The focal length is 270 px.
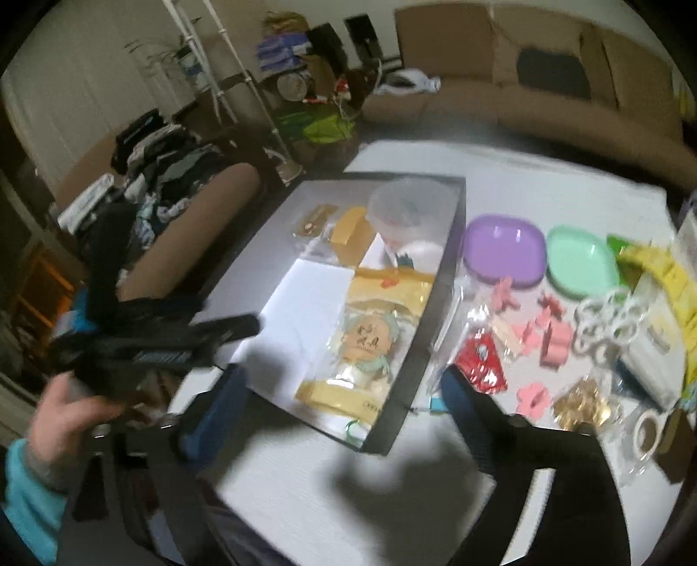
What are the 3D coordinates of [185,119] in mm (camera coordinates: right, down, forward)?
(-836, -899, 1030)

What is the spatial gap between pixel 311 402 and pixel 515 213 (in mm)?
423

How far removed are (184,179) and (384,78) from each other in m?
1.034

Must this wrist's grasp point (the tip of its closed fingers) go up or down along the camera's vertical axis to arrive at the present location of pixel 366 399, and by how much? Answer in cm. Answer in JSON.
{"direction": "down", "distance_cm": 7.1}

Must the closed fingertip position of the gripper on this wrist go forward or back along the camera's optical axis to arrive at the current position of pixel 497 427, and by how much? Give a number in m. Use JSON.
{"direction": "back", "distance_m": 0.060}

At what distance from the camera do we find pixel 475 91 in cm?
81.5

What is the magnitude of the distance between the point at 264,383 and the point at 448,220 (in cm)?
31.5

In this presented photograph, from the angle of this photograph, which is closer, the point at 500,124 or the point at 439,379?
the point at 439,379

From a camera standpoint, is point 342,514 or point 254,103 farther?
point 254,103

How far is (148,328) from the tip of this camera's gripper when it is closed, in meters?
0.126

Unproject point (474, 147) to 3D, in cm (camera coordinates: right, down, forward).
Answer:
(30.3, -32.7, 50.2)

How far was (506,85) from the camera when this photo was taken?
31.31 inches

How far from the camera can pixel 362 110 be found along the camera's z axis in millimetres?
1023

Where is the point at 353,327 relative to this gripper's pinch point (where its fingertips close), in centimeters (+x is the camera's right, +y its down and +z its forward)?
(1.1, 0.9, 18.5)

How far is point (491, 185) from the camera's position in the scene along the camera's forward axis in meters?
0.431

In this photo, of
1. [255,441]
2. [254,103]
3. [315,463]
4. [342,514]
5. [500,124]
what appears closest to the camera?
[342,514]

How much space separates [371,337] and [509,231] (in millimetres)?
273

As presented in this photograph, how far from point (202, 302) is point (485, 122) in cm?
106.2

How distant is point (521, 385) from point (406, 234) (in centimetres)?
21.5

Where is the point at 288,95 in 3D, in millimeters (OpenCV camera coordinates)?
(-363, -1285, 1410)

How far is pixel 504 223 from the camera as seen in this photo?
0.352m

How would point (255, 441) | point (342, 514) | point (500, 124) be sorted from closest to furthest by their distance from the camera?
point (342, 514)
point (255, 441)
point (500, 124)

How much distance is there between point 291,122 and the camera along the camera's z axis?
1.441 meters

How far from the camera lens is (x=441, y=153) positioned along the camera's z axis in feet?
1.736

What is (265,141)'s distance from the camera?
130.0 centimetres

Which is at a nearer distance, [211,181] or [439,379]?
[439,379]

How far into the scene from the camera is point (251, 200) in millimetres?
906
